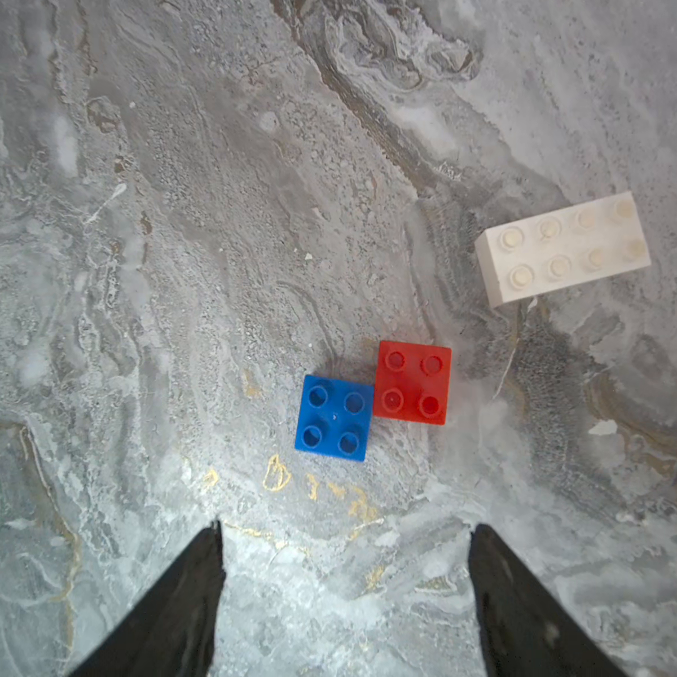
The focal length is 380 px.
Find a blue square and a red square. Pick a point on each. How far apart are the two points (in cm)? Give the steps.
Blue square: pixel (333, 418), depth ≈ 16.7 cm
Red square: pixel (412, 381), depth ≈ 16.5 cm
Difference across the image ≈ 3.8 cm
Depth difference = 16.7 - 16.5 = 0.2 cm
Distance = √(difference across the image² + depth difference²) = √(3.8² + 0.2²) = 3.8 cm
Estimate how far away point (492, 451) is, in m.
0.179
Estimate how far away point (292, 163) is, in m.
0.195
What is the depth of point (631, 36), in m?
0.187
